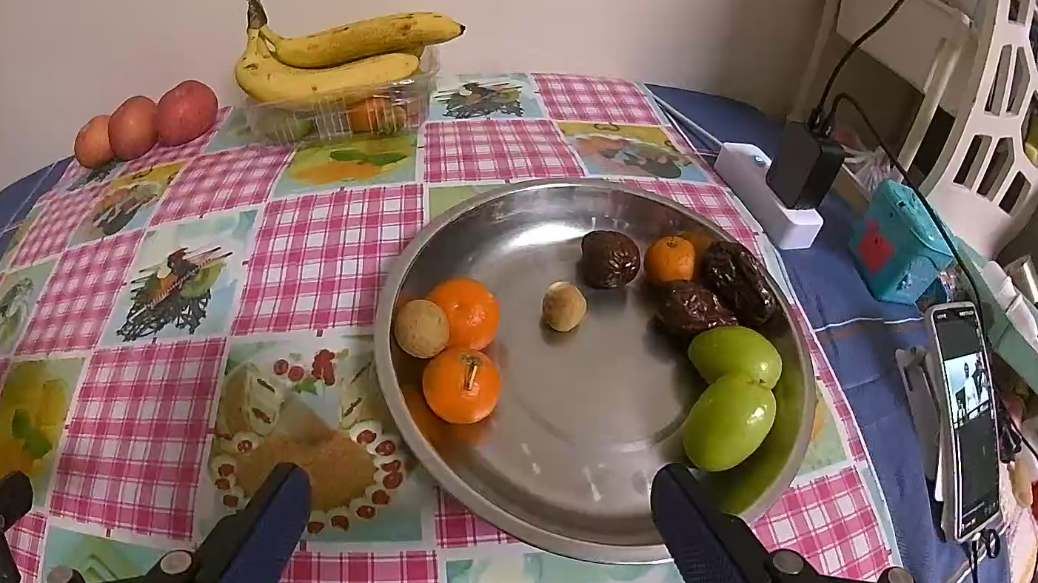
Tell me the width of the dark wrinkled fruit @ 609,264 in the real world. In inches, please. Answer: 1.4 in
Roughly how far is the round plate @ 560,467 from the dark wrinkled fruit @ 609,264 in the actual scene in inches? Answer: 4.7 in
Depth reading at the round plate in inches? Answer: 8.2 in
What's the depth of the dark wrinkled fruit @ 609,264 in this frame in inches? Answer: 10.0 in
